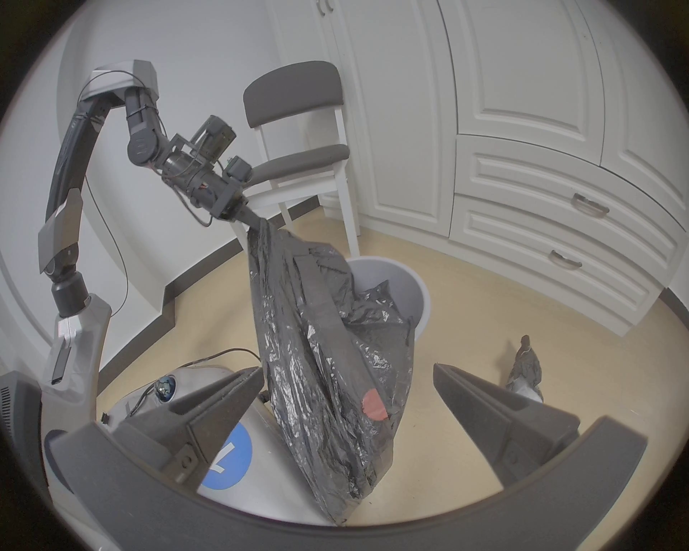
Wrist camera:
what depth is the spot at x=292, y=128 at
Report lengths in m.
Its depth is about 0.868 m.
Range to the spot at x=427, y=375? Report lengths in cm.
Estimated at 39.5 cm.
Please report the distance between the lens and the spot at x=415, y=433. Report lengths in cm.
Roughly 30.4 cm from the viewpoint.
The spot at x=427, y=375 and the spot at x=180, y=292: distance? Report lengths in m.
Close to 1.271 m.
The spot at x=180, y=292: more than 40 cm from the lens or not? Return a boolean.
true
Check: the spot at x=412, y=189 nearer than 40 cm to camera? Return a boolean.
false
